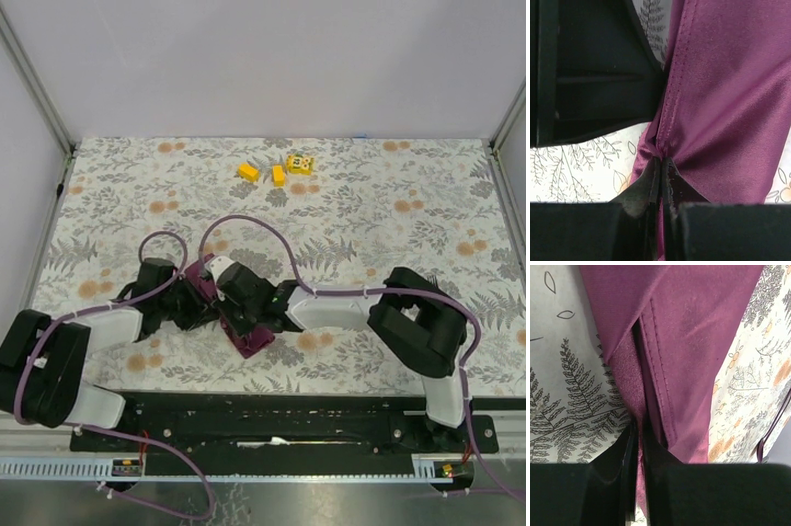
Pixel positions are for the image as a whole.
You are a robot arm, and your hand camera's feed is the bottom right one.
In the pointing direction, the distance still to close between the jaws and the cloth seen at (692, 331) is 3.7 cm.
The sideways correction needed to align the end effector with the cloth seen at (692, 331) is 3.2 cm to the right.
